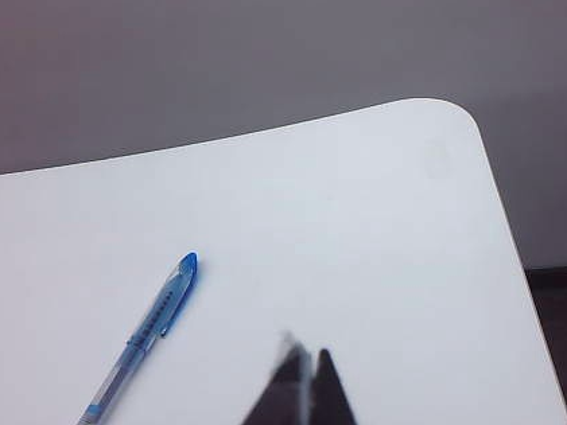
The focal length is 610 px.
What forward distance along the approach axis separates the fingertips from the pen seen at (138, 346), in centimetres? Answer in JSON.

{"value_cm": 16.0}

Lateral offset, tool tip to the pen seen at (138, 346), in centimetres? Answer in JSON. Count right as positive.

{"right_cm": -12.1}

